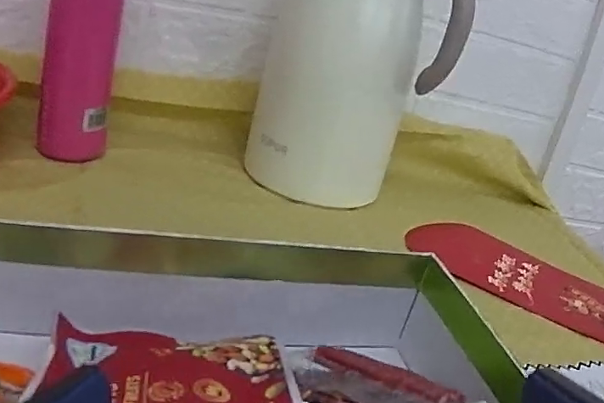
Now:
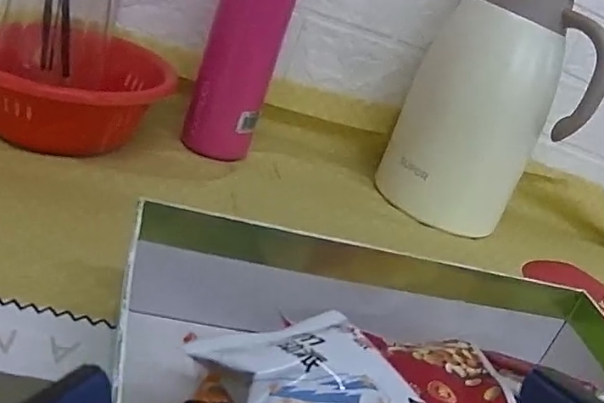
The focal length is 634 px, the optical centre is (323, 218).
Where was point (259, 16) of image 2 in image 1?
[87, 10]
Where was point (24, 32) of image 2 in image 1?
out of view
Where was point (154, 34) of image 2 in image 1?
[4, 45]
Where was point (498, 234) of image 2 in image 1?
[381, 202]
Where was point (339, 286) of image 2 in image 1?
[144, 281]
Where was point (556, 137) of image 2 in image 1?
[421, 89]
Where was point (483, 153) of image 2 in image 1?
[344, 118]
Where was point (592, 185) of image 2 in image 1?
[493, 137]
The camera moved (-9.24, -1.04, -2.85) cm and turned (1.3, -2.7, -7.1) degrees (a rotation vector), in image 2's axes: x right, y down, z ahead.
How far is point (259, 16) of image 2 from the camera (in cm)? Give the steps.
In image 1: (87, 10)
Lens distortion: too large to triangulate
Depth by eye ≈ 50.2 cm
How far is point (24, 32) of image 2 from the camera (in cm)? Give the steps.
In image 1: out of view, so can't triangulate
Depth by eye ≈ 43.1 cm
